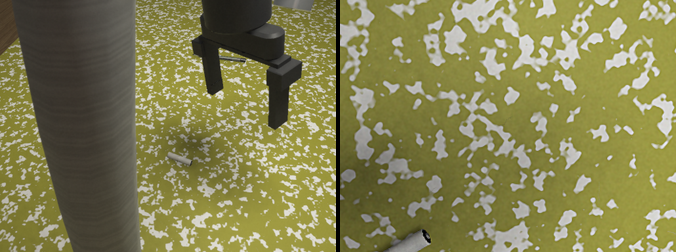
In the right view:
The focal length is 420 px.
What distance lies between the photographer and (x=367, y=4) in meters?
0.226

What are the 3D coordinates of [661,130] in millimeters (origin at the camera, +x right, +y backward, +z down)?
(99, -270, 3)

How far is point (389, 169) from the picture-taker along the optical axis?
0.252 meters

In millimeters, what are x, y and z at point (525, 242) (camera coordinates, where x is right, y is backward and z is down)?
(12, -278, 77)

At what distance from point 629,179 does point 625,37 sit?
93mm

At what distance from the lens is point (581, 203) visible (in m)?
0.277

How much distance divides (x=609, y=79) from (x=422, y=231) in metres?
0.147

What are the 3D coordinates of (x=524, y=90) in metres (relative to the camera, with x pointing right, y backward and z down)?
(0.010, -0.250, -0.021)

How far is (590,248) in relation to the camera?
0.287m

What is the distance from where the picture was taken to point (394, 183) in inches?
10.02

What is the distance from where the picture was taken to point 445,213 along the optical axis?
0.265 m

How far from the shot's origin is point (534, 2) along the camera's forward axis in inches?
9.35

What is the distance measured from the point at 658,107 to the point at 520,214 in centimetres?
11.2

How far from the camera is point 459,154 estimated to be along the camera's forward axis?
25.5cm

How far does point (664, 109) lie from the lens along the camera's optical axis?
0.267m
